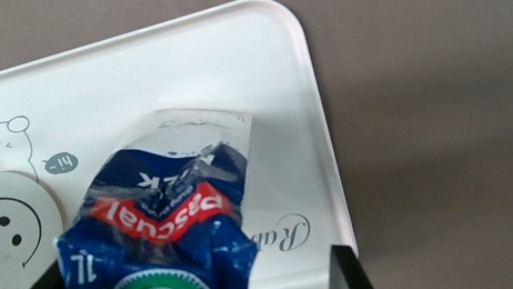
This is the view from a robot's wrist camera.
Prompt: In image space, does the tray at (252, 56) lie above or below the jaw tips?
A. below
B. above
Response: B.

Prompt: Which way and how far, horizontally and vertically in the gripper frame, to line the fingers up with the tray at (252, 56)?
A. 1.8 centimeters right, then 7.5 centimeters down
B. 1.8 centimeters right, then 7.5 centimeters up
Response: B.

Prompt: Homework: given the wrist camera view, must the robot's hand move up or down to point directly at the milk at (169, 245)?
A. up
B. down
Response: A.

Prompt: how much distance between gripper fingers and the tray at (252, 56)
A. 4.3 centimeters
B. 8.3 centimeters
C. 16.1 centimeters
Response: C.

